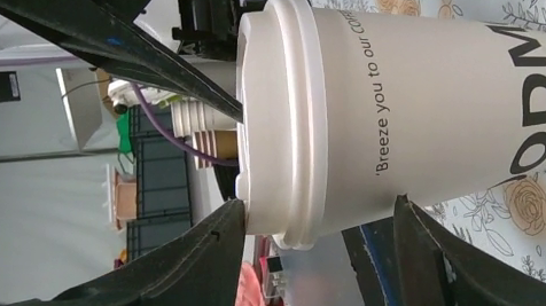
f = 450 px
remaining stroke from the gripper tips to the cup at <368, 108> = 1.4 centimeters
the cup at <368, 108> lateral side relative to the gripper = Right
